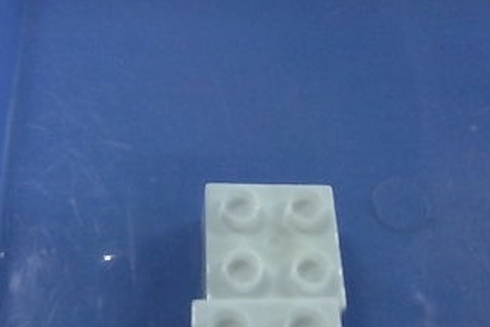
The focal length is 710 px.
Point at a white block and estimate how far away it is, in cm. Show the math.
Location: (270, 233)
Opposite edges: (206, 246), (338, 246)
Span in pixels = 338 − 206 = 132 px
Actual span ≈ 3.1 cm
Depth = focal length × actual span / span in pixels = 710 × 3.1 / 132 = 16.7 cm
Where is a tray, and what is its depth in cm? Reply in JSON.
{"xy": [432, 17], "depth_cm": 23.5}
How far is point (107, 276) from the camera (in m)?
0.178
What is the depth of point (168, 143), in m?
0.201
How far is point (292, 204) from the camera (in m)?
0.167
